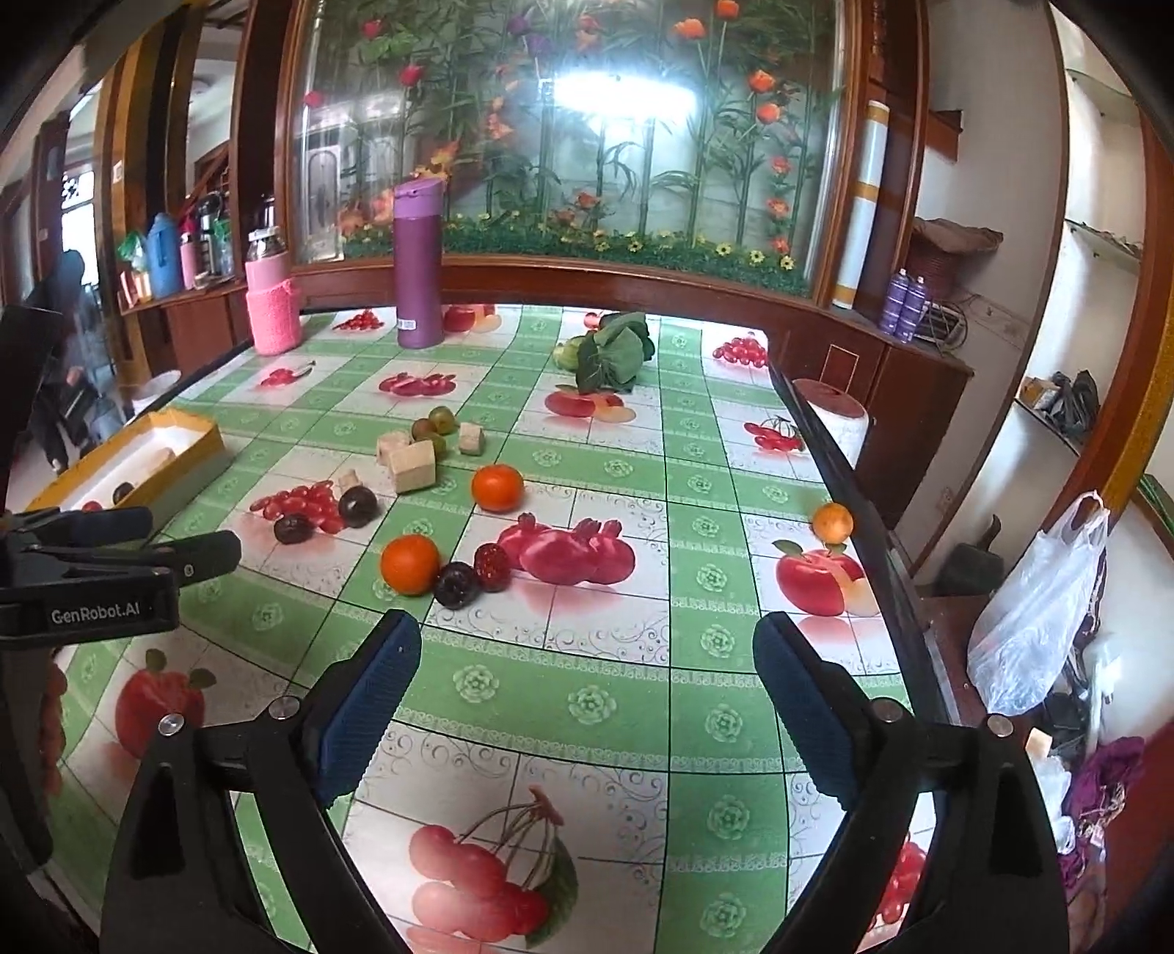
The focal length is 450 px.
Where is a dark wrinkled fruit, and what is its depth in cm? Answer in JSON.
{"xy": [458, 584], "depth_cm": 23.2}
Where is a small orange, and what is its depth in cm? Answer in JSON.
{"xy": [409, 564], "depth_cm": 22.9}
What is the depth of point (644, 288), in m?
1.20
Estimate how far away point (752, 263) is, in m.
1.19
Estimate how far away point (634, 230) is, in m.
1.19
